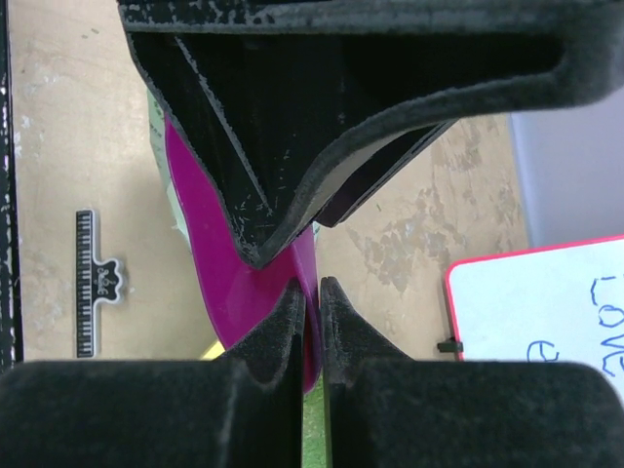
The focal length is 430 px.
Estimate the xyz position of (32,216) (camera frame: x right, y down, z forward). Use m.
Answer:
(-0.274, -0.017, 0.416)

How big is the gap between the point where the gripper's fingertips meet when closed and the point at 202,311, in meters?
0.346

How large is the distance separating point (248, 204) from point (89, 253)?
368 mm

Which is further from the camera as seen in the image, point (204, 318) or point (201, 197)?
point (204, 318)

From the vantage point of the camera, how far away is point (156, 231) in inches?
18.12

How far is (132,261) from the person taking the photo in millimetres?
446

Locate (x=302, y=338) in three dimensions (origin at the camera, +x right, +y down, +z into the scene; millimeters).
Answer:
(-2, 22, 89)

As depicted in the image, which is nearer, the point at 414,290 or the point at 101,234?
the point at 101,234

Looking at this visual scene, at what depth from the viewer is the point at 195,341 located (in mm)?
458

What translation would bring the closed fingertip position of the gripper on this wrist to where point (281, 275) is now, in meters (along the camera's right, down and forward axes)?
(-0.012, -0.003, 0.005)

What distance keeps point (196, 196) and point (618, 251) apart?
1.724ft

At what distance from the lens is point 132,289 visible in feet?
1.448

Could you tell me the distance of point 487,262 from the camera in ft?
1.831

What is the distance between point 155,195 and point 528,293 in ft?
1.543

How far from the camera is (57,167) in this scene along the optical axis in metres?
0.432

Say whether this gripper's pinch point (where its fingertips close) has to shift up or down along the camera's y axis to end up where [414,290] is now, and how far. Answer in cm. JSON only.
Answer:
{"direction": "down", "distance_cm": 6.0}

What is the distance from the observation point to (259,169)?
4.38 inches

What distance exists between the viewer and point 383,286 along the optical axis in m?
0.565

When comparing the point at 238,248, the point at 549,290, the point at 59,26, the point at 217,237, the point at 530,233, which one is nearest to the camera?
the point at 238,248

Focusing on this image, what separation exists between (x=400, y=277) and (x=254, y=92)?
0.505 meters

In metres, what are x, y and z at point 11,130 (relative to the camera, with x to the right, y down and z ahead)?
(-0.297, -0.103, 0.420)

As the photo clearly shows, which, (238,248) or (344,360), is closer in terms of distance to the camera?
(344,360)

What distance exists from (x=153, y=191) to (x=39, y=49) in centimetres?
18.4

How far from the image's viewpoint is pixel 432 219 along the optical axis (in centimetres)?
61.7

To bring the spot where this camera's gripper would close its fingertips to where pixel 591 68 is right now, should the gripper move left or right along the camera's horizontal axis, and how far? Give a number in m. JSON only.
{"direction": "right", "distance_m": 0.026}

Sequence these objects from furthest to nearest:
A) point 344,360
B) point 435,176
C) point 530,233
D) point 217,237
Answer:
point 530,233 > point 435,176 > point 217,237 > point 344,360

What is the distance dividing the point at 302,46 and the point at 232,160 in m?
0.045
